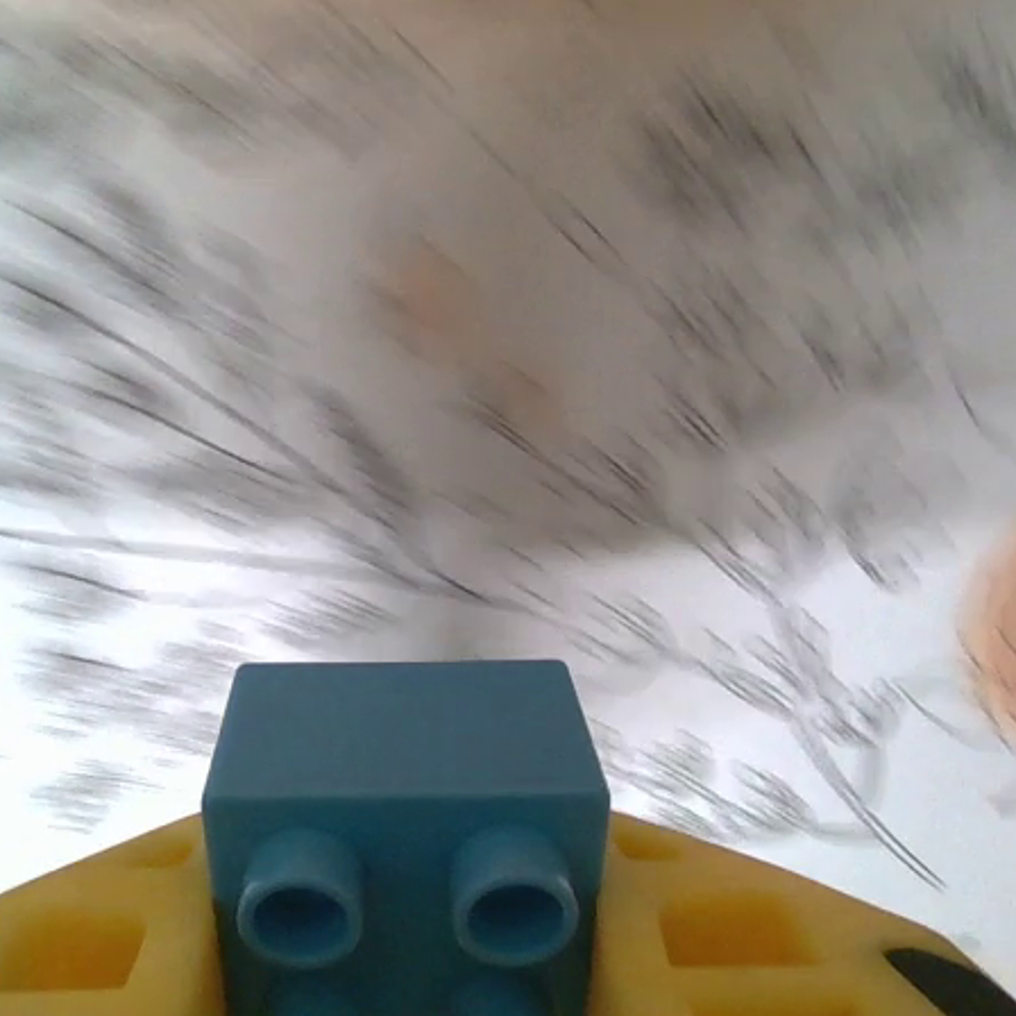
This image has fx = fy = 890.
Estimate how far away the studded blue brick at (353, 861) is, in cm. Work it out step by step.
Real size ~ 3.2 cm
Endpoints: (209, 861), (602, 861)
Apparent size = 602 - 209 = 393 px
Depth = focal length * real size / apparent size = 890 * 3.2 / 393 = 7.2 cm
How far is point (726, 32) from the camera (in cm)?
10.7
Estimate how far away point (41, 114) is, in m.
0.116
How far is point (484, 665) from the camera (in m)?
0.089
